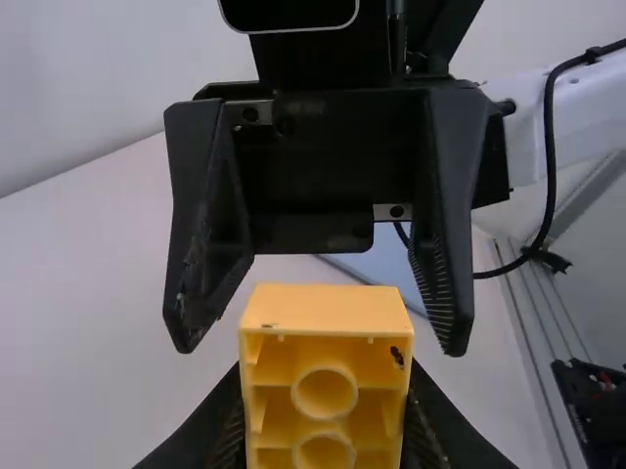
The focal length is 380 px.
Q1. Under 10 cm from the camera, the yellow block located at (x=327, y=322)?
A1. yes

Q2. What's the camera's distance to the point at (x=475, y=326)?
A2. approx. 59.1 cm

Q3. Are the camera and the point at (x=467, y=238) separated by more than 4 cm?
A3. yes

